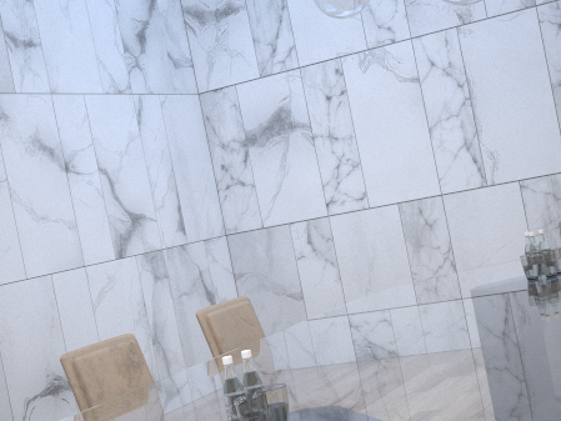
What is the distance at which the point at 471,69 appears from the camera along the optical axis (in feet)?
27.9

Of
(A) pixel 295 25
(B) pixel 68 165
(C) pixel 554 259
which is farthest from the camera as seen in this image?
(A) pixel 295 25

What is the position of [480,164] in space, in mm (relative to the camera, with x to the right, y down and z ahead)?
(1537, -355, 8527)

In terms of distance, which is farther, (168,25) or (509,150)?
(168,25)

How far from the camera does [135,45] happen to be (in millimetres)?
8897

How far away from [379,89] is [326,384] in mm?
5705

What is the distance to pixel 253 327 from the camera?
546cm

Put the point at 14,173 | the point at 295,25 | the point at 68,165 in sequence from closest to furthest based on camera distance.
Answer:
the point at 14,173 → the point at 68,165 → the point at 295,25

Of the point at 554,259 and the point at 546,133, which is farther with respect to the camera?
the point at 546,133

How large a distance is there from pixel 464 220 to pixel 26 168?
11.0 feet

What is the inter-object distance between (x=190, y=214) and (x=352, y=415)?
254 inches

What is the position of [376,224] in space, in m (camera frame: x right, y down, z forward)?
(0.78, 0.11, 8.97)

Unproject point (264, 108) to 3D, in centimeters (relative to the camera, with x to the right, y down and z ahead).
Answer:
(-14, -86, 934)

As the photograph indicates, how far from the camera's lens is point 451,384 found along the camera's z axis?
299 cm

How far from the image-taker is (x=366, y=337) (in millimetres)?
4275

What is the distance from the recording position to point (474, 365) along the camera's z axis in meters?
3.21

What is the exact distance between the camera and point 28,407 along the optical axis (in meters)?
7.11

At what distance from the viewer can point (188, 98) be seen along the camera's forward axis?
9466 mm

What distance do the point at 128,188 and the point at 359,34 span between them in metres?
2.22

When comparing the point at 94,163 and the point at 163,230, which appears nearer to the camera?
the point at 94,163

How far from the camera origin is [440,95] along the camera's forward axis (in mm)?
8623

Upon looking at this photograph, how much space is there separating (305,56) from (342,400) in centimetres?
632

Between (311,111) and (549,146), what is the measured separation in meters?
1.98
